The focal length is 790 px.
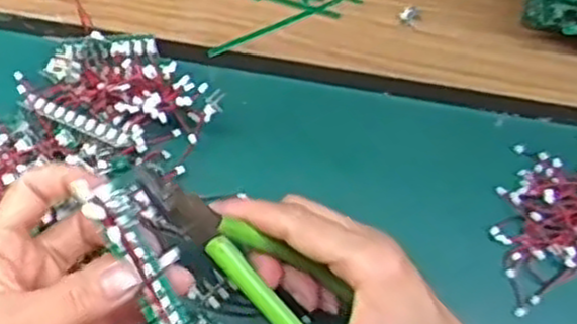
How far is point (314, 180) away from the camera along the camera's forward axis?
487mm

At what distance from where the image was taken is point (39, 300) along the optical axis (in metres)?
0.308

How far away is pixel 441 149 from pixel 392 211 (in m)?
0.046

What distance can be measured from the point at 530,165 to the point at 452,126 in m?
0.049

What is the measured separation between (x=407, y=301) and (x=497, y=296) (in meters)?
0.133

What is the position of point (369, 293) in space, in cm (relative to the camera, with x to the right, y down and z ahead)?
(3.3, 5.6, 35.6)

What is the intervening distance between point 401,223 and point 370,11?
0.420ft

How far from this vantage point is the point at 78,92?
456 millimetres

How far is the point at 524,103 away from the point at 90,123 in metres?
0.254

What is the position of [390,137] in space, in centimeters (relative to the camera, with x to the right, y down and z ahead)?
(5.9, -1.5, 49.0)

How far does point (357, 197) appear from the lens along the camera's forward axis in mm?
490

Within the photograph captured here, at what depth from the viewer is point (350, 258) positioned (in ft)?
1.177

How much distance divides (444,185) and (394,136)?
0.131ft

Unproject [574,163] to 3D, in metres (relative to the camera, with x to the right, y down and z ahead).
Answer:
(0.164, -0.001, 0.499)

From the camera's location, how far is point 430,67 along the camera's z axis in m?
0.480

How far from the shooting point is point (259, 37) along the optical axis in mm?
471

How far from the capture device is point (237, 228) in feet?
1.178

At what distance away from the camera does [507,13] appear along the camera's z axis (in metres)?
0.503
